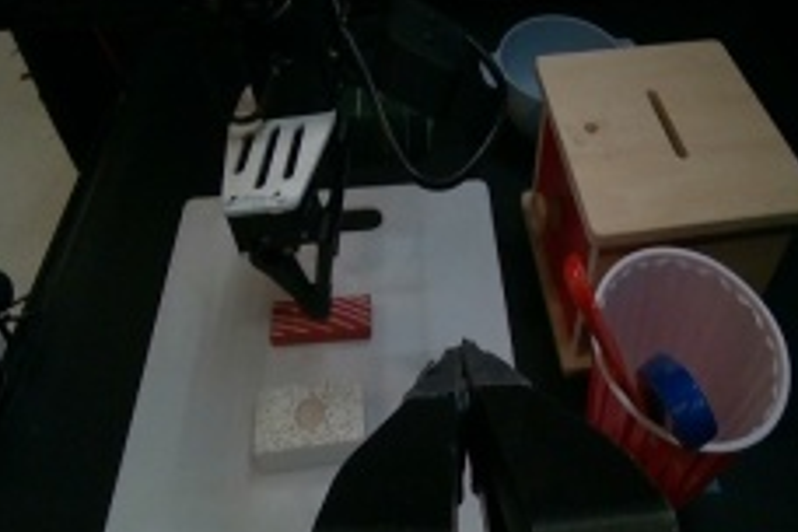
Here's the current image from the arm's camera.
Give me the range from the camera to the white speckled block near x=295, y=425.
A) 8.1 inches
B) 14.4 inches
B) 14.4 inches

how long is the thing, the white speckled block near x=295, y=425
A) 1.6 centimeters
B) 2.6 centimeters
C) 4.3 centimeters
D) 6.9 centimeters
D) 6.9 centimeters

